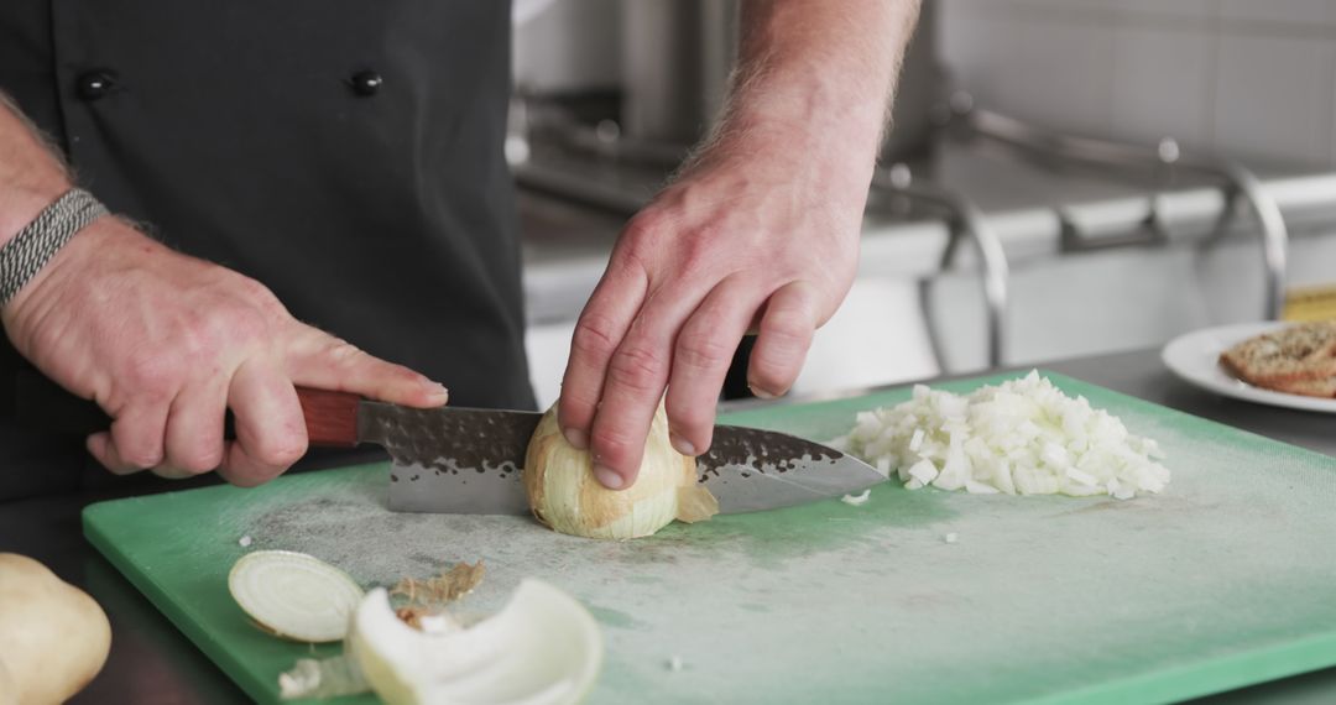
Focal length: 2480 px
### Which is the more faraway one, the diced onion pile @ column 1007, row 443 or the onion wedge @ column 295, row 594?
The diced onion pile.

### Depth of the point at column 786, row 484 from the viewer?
38.8 inches.

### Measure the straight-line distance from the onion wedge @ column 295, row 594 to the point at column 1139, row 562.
12.2 inches.

